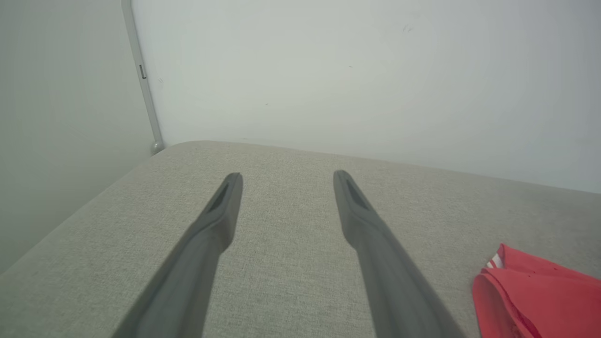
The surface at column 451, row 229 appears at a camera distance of 0.303m.
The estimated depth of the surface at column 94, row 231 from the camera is 0.271m.
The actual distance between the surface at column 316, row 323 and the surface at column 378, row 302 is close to 0.171m.
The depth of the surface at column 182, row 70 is 0.621m.
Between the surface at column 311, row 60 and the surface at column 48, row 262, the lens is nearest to the surface at column 48, row 262.
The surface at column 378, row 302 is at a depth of 0.063m.
